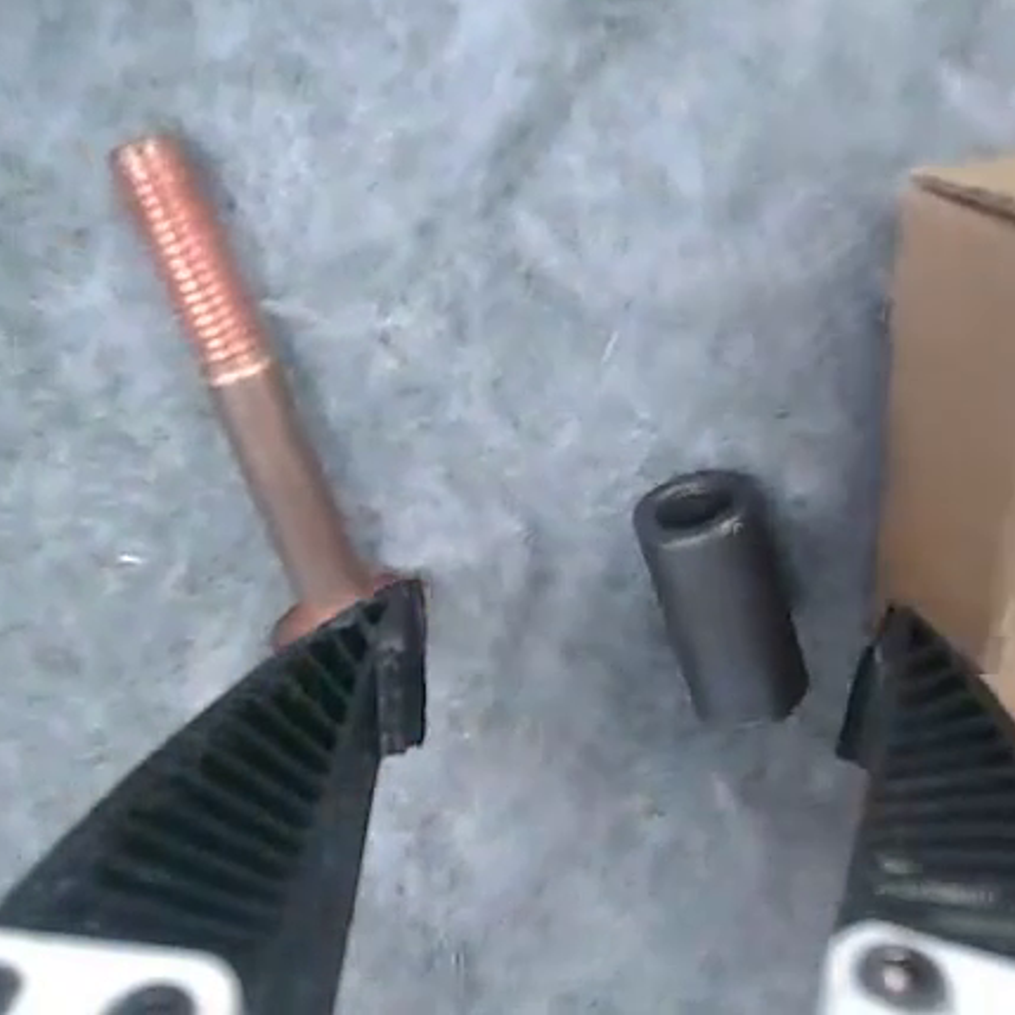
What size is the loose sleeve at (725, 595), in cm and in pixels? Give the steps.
Physical size ≈ 3.8 cm
Edge pixels: (687, 475), (766, 720)
Apparent size = √((766 − 687)² + (720 − 475)²) = 257 px
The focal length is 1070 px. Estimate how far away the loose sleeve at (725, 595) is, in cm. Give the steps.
Depth = focal length × physical size ÷ apparent size = 1070 × 3.8 ÷ 257 = 15.8 cm
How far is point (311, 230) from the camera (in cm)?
14.3
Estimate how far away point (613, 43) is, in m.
0.14
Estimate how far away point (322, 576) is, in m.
0.15
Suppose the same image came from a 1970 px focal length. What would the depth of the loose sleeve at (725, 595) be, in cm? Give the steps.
Depth = focal length × physical size ÷ apparent size = 1970 × 3.8 ÷ 257 = 29.1 cm
